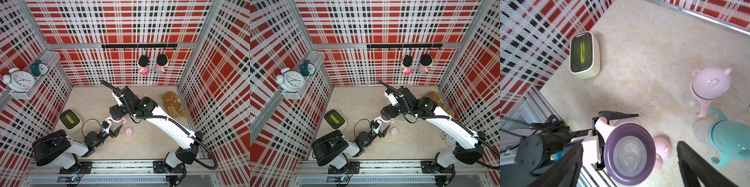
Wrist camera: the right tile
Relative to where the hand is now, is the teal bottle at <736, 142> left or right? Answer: Right.
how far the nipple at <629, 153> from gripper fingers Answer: Approx. 28 mm.
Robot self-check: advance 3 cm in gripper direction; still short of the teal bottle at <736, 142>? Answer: Yep.
